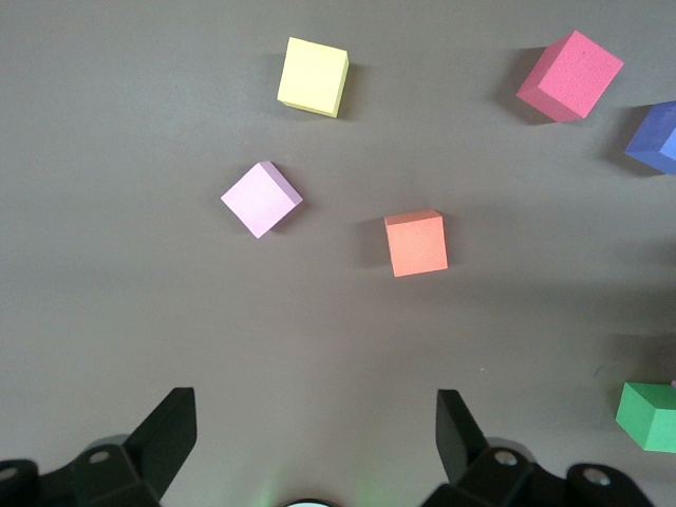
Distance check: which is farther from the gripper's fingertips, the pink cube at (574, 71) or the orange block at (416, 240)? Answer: the pink cube
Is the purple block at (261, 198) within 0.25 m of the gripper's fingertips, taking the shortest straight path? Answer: no
